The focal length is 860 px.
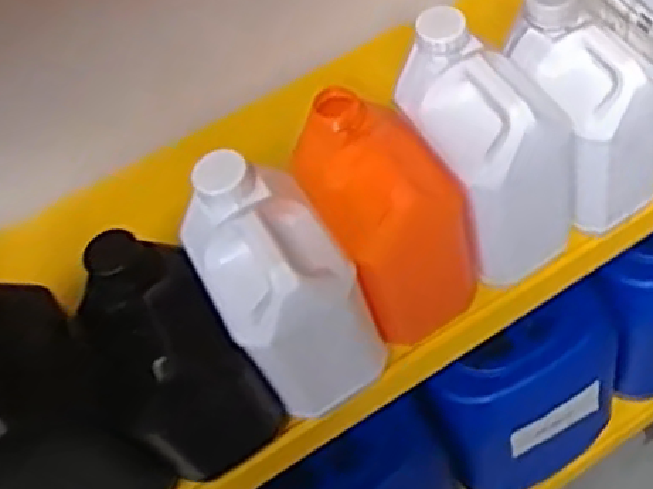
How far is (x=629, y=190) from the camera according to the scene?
0.804m

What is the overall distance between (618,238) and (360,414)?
31.4cm

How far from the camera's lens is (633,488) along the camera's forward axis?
1493mm

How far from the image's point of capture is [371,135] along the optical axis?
690 millimetres

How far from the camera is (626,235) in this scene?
872mm

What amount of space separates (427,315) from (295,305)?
0.633ft

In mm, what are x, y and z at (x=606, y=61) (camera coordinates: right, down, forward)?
(238, -154, 695)

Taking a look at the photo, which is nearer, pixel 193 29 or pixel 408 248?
pixel 408 248

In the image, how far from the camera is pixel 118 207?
3.556 feet

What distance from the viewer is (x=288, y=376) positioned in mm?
745

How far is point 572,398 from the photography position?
1.154 metres

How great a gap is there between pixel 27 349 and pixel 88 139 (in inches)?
15.24

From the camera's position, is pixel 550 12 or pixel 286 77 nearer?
pixel 550 12

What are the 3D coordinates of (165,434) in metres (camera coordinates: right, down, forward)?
(-0.120, 0.144, 0.731)

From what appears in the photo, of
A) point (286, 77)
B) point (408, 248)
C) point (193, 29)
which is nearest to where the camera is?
point (408, 248)

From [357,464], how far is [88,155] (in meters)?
0.468

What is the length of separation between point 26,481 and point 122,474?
0.079 meters

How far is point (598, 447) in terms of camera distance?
4.593 feet

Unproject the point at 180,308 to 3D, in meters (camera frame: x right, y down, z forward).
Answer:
(-0.106, 0.046, 0.697)

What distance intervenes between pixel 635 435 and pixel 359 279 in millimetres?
963

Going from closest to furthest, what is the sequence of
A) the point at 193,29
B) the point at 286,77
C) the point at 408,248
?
the point at 408,248, the point at 193,29, the point at 286,77

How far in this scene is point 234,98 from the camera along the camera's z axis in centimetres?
110.4
